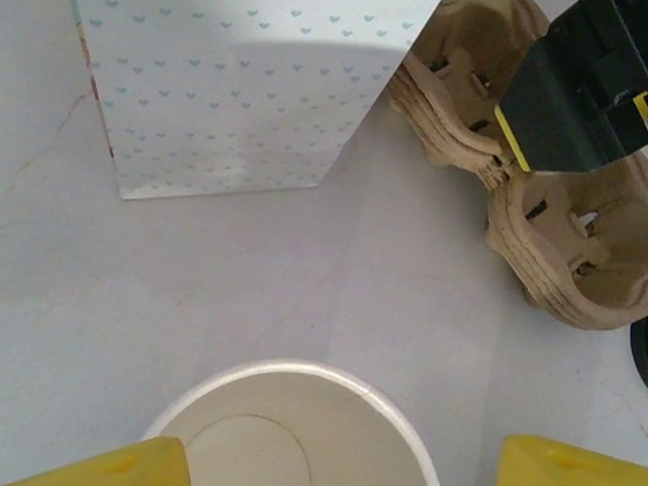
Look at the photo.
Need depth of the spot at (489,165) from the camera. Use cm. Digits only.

29.0

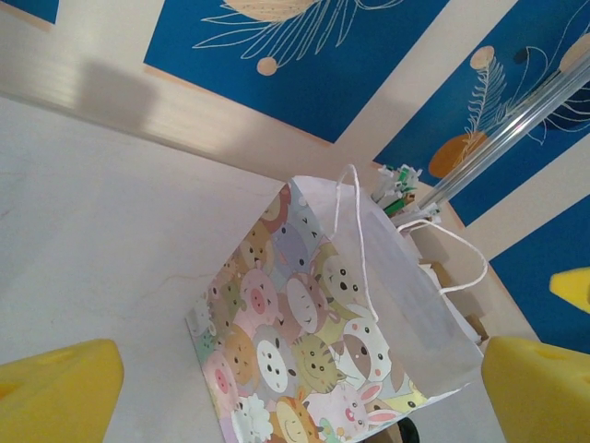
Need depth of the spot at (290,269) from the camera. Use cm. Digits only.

33.2

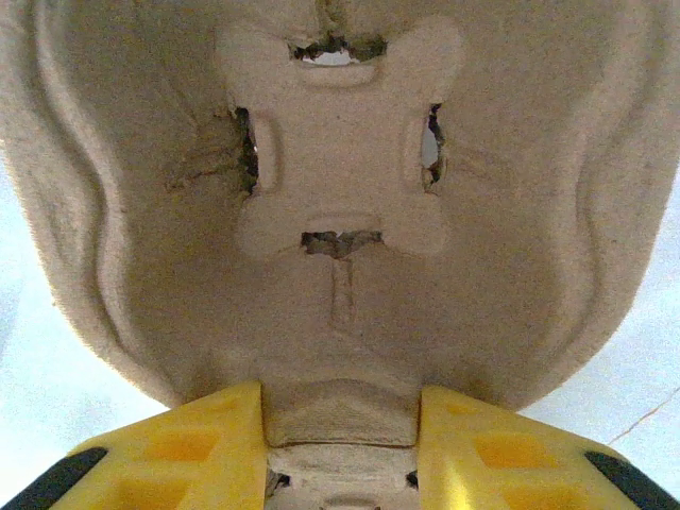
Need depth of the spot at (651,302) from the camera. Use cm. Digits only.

14.1

